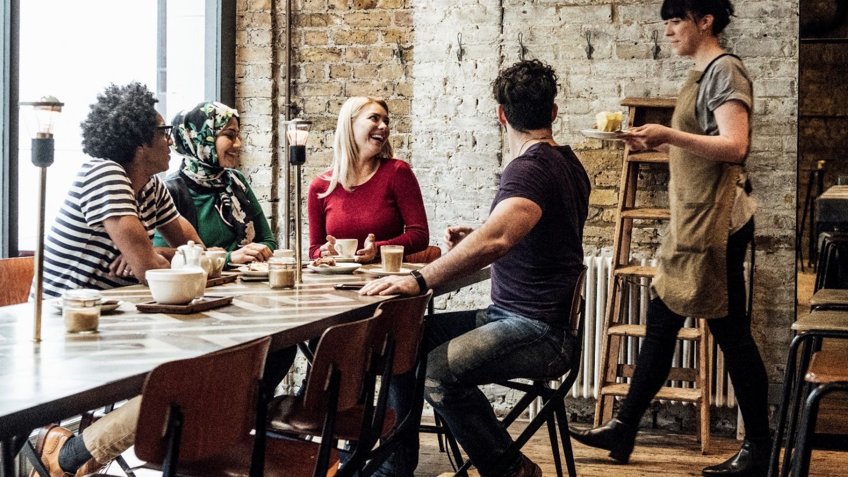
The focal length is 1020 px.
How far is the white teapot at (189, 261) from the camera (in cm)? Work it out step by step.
Opposite edges: (177, 248), (206, 285)
True size ≈ 13.4 cm
Apparent size = √((206 - 177)² + (285 - 248)²) = 47 px
Depth = focal length · true size / apparent size = 1020 · 13.4 / 47 = 290.8 cm
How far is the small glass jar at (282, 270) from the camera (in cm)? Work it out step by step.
Opposite edges: (282, 256), (282, 288)
True size ≈ 9.5 cm
Apparent size = 288 - 256 = 32 px
Depth = focal length · true size / apparent size = 1020 · 9.5 / 32 = 302.8 cm
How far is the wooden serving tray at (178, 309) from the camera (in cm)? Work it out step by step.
Opposite edges: (137, 310), (232, 301)
True size ≈ 23.8 cm
Apparent size = √((232 - 137)² + (310 - 301)²) = 95 px
Depth = focal length · true size / apparent size = 1020 · 23.8 / 95 = 255.5 cm
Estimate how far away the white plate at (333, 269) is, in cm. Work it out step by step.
Opposite edges: (307, 268), (361, 266)
True size ≈ 18.0 cm
Apparent size = √((361 - 307)² + (268 - 266)²) = 54 px
Depth = focal length · true size / apparent size = 1020 · 18.0 / 54 = 340.0 cm
